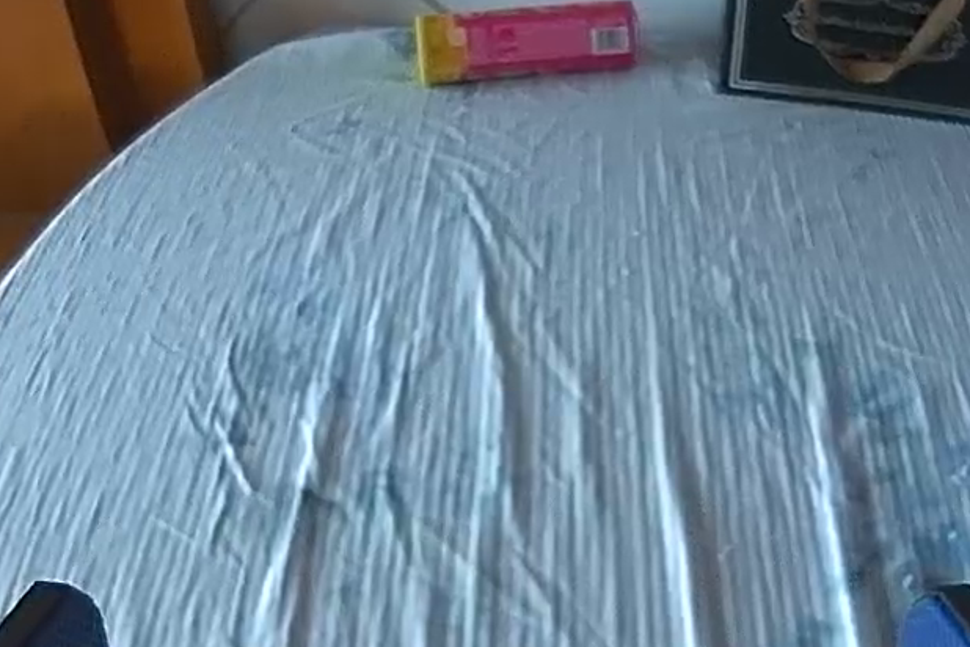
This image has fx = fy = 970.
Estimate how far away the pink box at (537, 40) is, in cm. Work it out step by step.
True size ≈ 21.2 cm
Edges: (415, 51), (635, 33)
Size in pixels = √((635 − 415)² + (51 − 33)²) = 221 px
Depth = focal length × true size / size in pixels = 970 × 21.2 / 221 = 93.0 cm
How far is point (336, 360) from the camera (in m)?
0.676
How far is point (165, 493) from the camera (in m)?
0.598
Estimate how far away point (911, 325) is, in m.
0.676
